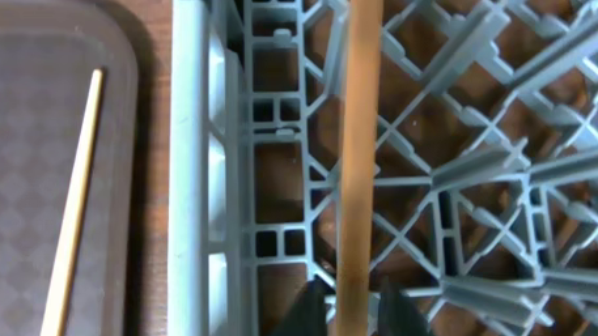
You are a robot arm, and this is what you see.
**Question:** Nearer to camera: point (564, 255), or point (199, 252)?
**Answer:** point (199, 252)

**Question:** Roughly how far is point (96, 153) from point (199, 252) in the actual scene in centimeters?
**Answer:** 13.0

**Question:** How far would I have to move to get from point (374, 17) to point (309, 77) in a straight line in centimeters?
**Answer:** 13.7

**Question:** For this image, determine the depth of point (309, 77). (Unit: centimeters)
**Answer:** 22.7

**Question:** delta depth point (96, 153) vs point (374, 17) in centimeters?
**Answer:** 13.7

